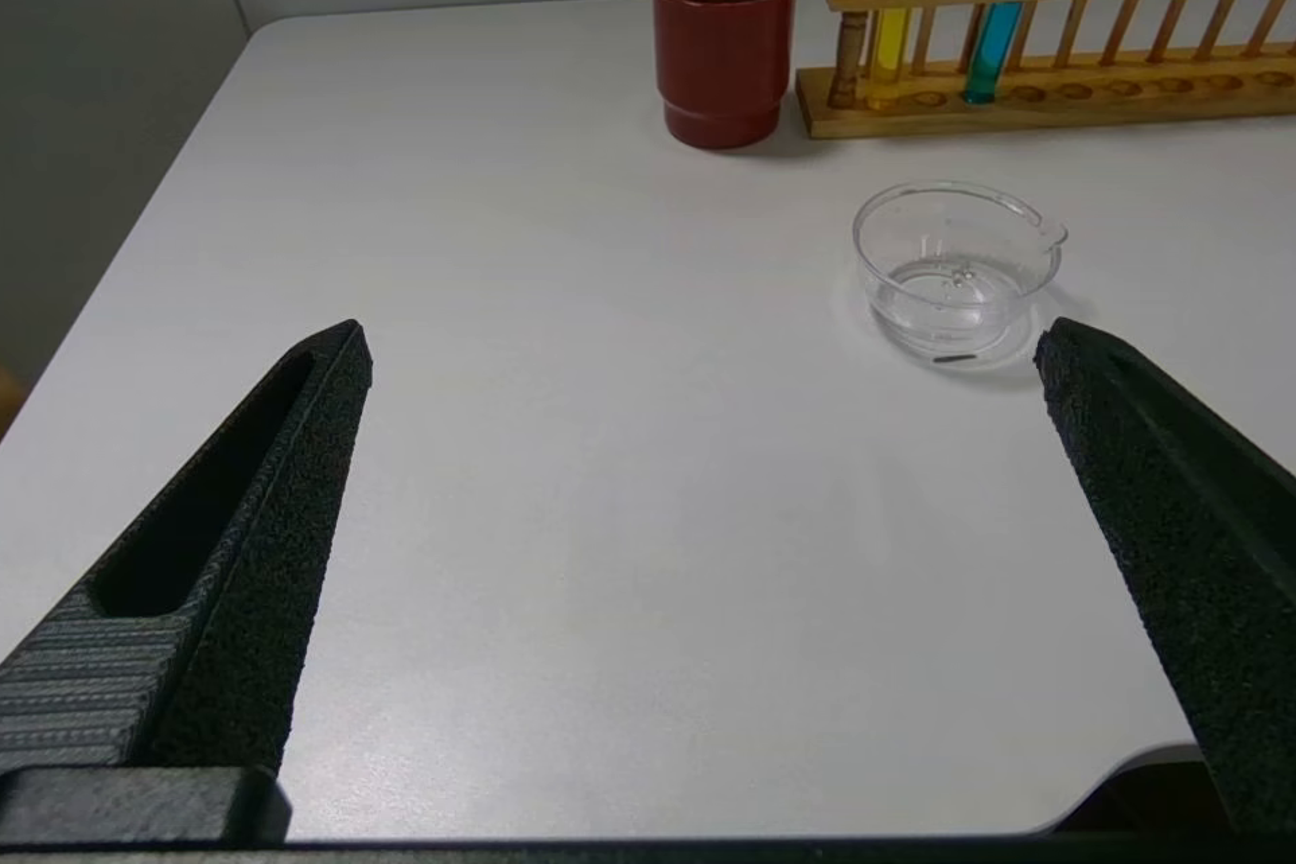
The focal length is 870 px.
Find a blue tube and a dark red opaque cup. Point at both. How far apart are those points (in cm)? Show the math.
Blue tube: pixel (1005, 11), depth ≈ 46.3 cm
Dark red opaque cup: pixel (724, 41), depth ≈ 45.9 cm
Offset in the image plane ≈ 15.2 cm
Depth offset = 46.3 - 45.9 = 0.4 cm
Distance = √(offset in the image plane² + depth offset²) = √(15.2² + 0.4²) = 15.2 cm
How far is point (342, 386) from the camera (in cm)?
11.1
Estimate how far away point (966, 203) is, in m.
0.454
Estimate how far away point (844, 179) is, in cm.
47.6
